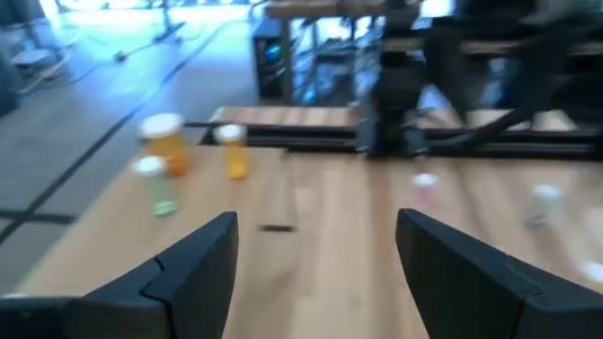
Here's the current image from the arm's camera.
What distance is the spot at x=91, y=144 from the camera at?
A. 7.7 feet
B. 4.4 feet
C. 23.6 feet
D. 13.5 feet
A. 7.7 feet
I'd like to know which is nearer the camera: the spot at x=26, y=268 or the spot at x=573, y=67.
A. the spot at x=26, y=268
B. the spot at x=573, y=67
B. the spot at x=573, y=67
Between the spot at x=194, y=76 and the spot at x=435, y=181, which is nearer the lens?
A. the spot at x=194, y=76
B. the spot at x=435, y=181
B. the spot at x=435, y=181
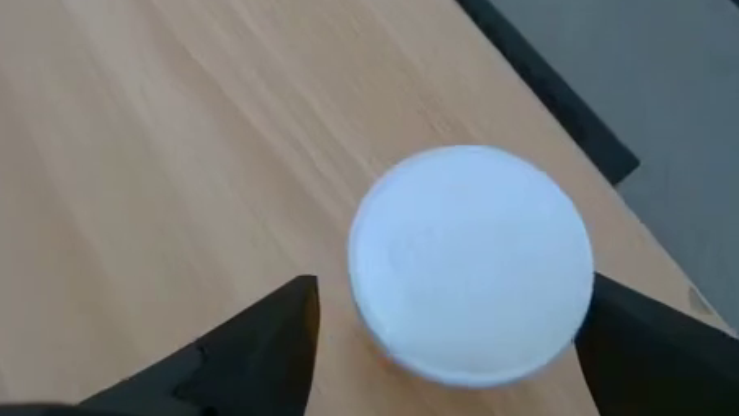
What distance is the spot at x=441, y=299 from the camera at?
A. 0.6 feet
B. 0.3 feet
B. 0.3 feet
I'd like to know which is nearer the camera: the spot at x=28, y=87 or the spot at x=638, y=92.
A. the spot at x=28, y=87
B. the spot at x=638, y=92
A. the spot at x=28, y=87
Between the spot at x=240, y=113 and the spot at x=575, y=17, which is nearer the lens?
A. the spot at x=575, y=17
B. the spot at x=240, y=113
B. the spot at x=240, y=113
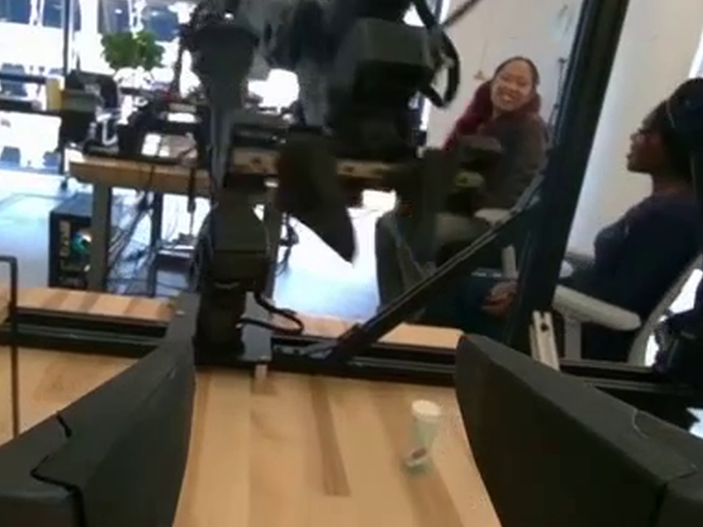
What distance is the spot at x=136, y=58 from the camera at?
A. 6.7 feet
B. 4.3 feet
A. 6.7 feet
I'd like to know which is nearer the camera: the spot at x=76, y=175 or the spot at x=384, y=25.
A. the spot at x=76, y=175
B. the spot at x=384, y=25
B. the spot at x=384, y=25
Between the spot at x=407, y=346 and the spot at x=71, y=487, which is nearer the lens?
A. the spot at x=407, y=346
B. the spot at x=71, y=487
B. the spot at x=71, y=487
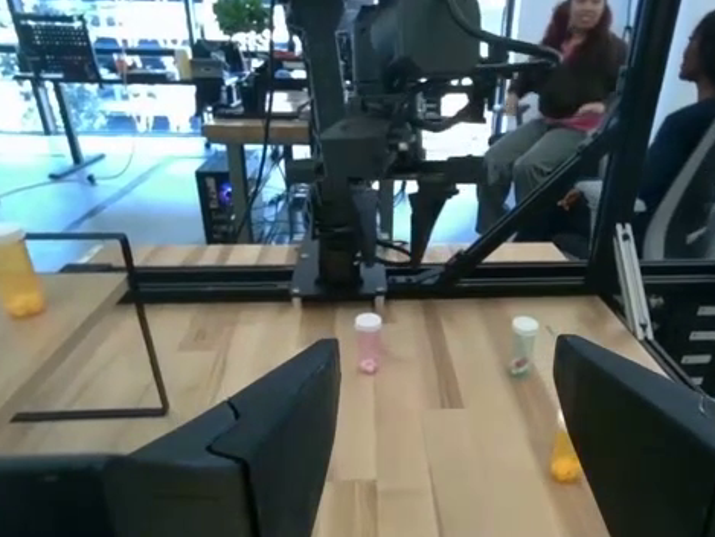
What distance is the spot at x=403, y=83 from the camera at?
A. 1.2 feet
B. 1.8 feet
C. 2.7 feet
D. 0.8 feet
A. 1.2 feet
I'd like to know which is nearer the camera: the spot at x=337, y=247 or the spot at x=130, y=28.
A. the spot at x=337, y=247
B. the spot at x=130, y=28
A. the spot at x=337, y=247
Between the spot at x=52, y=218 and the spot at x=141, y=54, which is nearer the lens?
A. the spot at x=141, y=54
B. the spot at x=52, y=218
B. the spot at x=52, y=218
